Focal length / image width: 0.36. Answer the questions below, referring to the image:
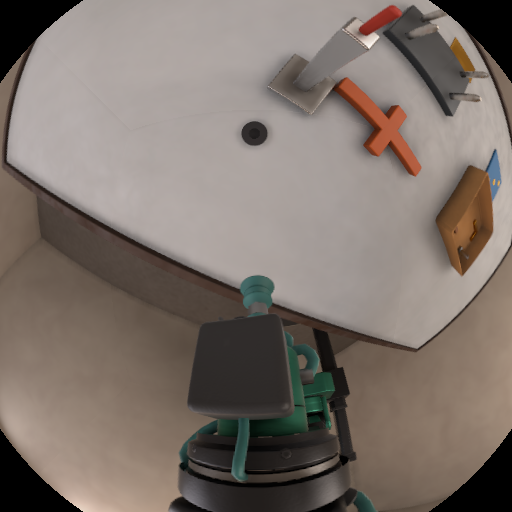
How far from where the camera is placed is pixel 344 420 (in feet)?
1.931

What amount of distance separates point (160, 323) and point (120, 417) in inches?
35.94

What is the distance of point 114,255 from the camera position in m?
1.184

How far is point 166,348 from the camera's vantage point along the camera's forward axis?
130.0 cm

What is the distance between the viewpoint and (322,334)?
104.2cm

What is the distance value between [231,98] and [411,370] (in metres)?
2.397

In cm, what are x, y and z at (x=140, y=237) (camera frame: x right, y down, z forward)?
(-17.2, -2.8, 23.9)

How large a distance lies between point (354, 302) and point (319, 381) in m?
0.490

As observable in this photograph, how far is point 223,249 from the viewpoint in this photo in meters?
0.256

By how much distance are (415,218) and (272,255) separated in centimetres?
25.4

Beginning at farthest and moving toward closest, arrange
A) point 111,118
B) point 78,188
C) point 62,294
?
point 62,294
point 78,188
point 111,118

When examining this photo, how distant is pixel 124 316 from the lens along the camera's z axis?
125.9 centimetres

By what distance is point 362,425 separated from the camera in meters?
1.255

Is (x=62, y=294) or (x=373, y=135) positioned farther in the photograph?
(x=62, y=294)

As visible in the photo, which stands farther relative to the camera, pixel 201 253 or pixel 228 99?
pixel 201 253

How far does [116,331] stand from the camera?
44.15 inches

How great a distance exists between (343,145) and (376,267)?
0.217 metres

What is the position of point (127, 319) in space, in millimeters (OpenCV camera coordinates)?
(-1095, 541, 1259)

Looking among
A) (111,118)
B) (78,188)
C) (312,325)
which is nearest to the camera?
(111,118)

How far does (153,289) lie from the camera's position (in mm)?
1393

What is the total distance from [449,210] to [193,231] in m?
0.430

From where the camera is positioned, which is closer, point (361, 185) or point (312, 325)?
point (361, 185)

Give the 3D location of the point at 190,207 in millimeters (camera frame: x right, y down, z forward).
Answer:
(-82, -61, 218)
